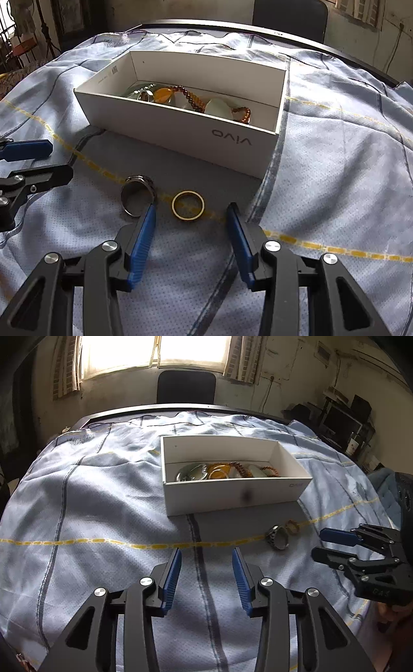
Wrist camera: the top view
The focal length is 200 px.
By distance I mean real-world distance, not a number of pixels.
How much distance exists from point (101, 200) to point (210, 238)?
0.276ft

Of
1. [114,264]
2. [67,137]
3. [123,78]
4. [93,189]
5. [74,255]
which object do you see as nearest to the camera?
[114,264]

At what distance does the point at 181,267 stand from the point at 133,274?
0.047 meters

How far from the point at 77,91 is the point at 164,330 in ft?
0.672

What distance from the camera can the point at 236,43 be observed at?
34.3 centimetres

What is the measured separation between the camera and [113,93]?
0.205 meters

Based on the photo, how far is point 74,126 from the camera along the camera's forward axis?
176 mm

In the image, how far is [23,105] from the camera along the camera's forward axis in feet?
0.713

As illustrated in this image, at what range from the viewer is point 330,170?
0.470 feet

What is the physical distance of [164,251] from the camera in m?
0.112

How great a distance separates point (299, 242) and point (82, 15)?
5.842 ft

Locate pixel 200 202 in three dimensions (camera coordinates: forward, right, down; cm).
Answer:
(13.4, -0.4, 2.3)

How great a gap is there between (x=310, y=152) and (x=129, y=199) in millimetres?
152

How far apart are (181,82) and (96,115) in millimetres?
104

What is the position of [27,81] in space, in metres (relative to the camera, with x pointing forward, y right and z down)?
(0.250, -0.356, -0.172)

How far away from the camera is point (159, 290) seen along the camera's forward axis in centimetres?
9.8

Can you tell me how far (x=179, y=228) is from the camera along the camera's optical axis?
122 millimetres

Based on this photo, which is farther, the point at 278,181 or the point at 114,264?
the point at 278,181

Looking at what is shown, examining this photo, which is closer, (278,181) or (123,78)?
(278,181)

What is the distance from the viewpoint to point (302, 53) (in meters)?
0.325

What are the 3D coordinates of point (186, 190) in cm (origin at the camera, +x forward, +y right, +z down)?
(13.9, -1.4, 1.6)

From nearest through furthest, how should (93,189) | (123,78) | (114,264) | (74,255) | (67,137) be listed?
(114,264), (74,255), (93,189), (67,137), (123,78)
